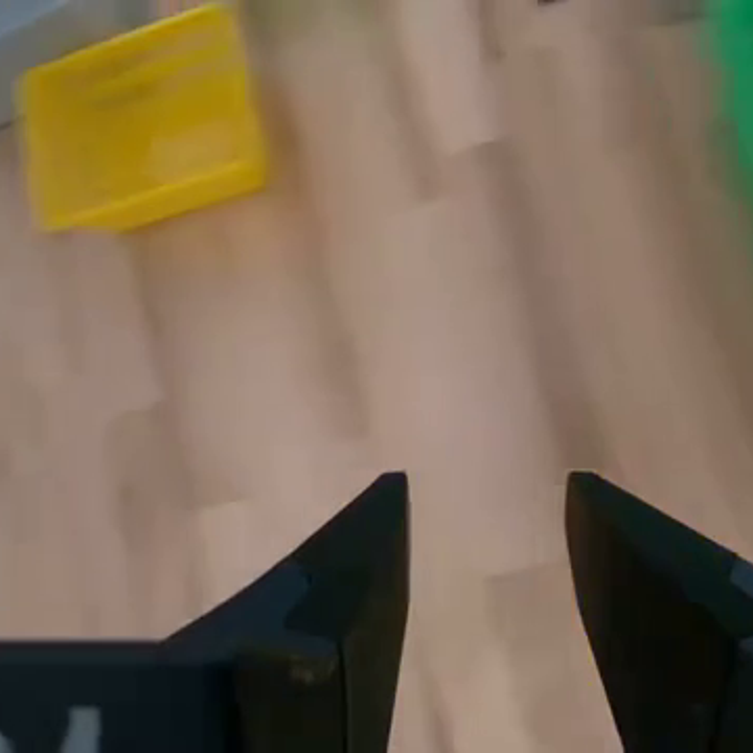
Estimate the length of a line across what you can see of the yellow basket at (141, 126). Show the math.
Physical size ≈ 12.2 cm
Opposite edges: (111, 40), (168, 216)
Size in pixels = √((168 - 111)² + (216 - 40)²) = 185 px
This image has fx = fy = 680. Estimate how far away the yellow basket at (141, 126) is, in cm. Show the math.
Distance = focal length × physical size / size in pixels = 680 × 12.2 / 185 = 44.8 cm
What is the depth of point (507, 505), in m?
0.42
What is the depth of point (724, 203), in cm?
41.6
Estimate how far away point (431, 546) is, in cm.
42.3
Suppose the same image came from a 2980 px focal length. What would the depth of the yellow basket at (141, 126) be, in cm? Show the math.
Distance = focal length × physical size / size in pixels = 2980 × 12.2 / 185 = 196.5 cm
